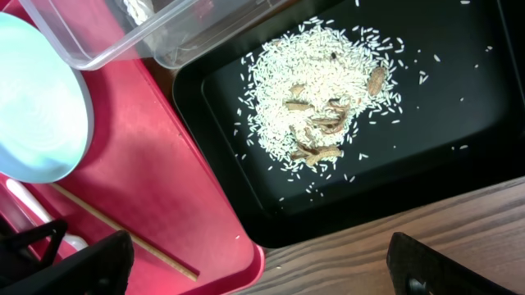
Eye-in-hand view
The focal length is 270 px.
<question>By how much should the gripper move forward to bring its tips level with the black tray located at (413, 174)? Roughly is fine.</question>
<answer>14 cm ahead.</answer>
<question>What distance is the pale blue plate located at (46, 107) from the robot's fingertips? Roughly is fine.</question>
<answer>That's about 32 cm.</answer>
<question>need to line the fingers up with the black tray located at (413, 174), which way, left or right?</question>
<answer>Right!</answer>
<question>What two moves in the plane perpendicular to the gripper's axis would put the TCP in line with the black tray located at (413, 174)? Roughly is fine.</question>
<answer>Move the gripper 14 cm to the right and 5 cm down.</answer>
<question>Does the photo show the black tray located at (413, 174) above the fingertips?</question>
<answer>Yes.</answer>
